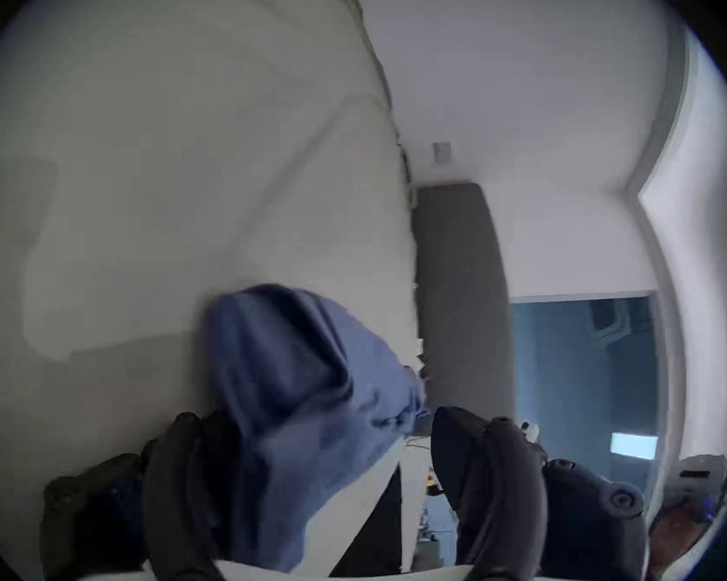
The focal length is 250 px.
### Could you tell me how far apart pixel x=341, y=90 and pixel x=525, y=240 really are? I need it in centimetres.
146.3 cm

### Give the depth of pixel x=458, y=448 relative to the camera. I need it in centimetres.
7.2 cm

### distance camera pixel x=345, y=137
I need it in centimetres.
27.8 cm

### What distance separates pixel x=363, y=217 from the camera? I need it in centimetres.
34.6 cm

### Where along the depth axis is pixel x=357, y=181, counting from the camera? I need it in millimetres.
317 mm

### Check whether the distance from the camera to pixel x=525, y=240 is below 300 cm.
yes

